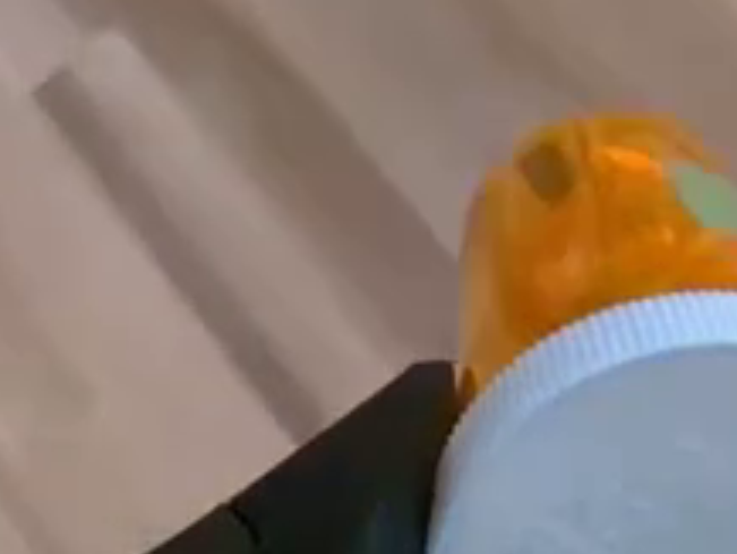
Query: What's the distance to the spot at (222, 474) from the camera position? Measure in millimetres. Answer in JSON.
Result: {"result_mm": 415}
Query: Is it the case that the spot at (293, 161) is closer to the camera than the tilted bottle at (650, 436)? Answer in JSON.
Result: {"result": false}
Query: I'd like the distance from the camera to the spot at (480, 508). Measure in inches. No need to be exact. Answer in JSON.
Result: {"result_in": 3}
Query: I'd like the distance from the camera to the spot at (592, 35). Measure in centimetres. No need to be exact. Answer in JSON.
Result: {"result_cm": 39}
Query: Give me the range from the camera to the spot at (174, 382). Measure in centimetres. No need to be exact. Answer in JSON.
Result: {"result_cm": 42}
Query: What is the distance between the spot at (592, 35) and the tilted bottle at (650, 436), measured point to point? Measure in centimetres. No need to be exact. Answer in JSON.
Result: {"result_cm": 33}
